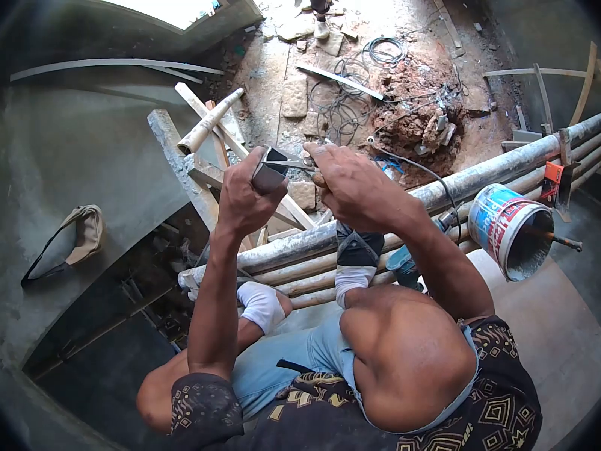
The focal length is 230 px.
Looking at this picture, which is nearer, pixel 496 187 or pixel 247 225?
pixel 247 225

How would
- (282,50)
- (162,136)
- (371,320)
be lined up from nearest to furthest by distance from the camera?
(371,320) < (162,136) < (282,50)

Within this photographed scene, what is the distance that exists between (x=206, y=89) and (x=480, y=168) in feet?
6.52

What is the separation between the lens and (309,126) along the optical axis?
1752 mm

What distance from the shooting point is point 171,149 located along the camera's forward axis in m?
0.58

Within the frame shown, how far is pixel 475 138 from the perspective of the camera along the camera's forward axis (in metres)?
1.58

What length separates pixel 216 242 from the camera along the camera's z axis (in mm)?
309

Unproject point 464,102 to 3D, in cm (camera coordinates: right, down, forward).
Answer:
(147.1, -108.8, 144.3)

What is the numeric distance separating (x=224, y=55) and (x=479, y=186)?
2010 millimetres

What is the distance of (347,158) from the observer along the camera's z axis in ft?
0.94

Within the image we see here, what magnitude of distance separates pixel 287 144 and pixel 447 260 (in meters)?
1.82

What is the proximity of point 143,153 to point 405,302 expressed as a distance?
137.1 centimetres

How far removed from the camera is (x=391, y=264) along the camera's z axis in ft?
1.68

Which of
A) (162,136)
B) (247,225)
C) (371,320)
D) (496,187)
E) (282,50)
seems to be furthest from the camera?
(282,50)

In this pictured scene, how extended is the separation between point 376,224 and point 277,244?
370 mm

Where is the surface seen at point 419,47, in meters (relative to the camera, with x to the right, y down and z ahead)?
(0.964, -1.423, 1.253)

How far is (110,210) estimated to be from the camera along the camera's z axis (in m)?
0.79

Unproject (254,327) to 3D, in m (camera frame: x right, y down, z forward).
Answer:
(-0.107, 0.238, 0.492)

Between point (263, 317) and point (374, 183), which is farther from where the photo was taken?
point (263, 317)

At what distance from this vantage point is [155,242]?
91.71 inches

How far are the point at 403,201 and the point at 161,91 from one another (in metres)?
1.67

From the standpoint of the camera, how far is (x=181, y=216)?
233.1 cm

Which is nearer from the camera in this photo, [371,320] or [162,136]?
[371,320]
